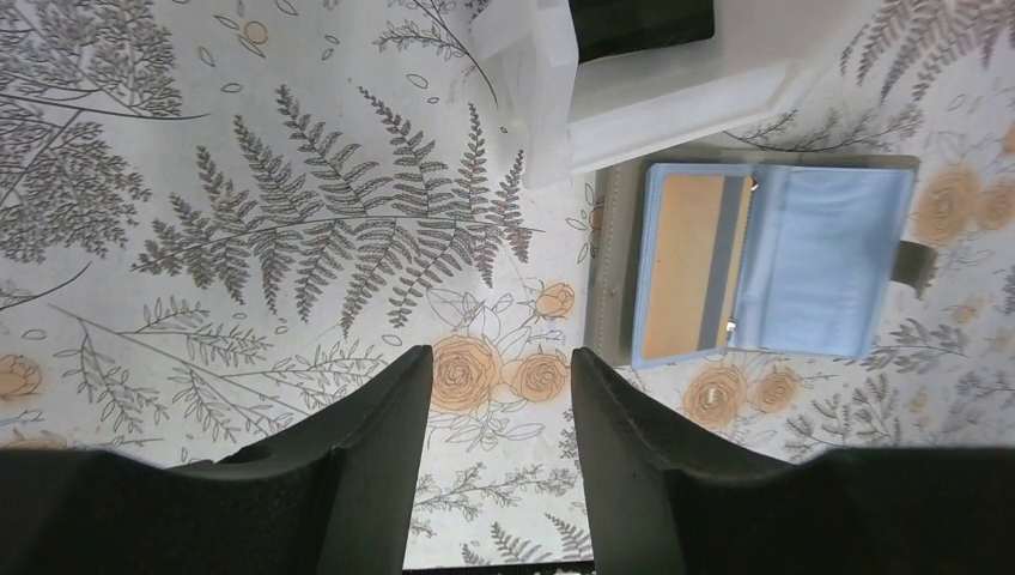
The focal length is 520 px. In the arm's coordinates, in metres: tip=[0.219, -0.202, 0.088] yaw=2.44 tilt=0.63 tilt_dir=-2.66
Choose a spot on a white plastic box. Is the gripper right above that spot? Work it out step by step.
White plastic box: pixel (603, 110)
Spot straight below the gripper: (453, 279)
Offset right in the image ≈ 0.046 m
Offset up in the image ≈ 0.069 m
Image right, in the arm's axes = (cos(yaw), sin(yaw)) = (cos(2.44), sin(2.44)) = (-0.764, 0.645)
Image up, in the arm's axes = (-sin(yaw), cos(yaw)) = (-0.645, -0.764)
Move = offset right × image right + offset up × image up = 0.046 × (-0.764, 0.645) + 0.069 × (-0.645, -0.764) = (-0.080, -0.023) m
Target = tip + move = (0.219, -0.202) + (-0.080, -0.023) = (0.139, -0.225) m
Distance to move = √((-0.080)² + (-0.023)²) = 0.083 m
Lined up (within 0.02 m)? 0.083 ≥ 0.02, so no
